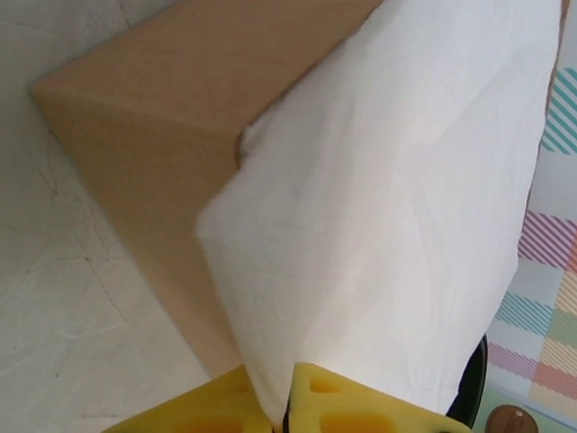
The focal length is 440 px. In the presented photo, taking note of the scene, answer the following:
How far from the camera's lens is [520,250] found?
534mm

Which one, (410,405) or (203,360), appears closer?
(410,405)

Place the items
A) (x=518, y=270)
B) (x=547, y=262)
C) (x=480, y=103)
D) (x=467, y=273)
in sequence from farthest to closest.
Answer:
(x=518, y=270) → (x=547, y=262) → (x=467, y=273) → (x=480, y=103)

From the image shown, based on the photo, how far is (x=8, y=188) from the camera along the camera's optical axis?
0.295 feet

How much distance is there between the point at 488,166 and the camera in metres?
0.151

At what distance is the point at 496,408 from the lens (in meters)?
0.409

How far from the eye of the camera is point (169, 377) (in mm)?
145

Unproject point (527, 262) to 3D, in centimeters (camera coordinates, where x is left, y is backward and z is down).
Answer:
(-29.0, -54.0, 5.5)

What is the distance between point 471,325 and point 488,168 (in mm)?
81

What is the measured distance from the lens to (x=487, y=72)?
13.0 centimetres

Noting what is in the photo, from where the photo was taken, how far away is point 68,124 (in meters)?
0.086

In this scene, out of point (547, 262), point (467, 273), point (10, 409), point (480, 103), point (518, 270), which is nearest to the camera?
point (10, 409)

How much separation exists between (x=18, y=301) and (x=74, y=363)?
0.086ft

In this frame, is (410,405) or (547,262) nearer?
(410,405)

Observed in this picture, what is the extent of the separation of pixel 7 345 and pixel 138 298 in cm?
3.5

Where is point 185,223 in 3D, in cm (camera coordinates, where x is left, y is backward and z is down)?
(1.9, -8.1, 0.1)

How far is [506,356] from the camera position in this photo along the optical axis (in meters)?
0.749

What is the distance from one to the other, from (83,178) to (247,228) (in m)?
0.060

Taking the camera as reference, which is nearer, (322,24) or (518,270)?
(322,24)

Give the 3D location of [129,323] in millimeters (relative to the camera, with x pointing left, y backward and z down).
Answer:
(46, -126, 31)

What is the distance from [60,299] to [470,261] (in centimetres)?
13.7

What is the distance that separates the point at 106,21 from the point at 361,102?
61 mm

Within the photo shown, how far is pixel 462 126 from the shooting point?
126 mm
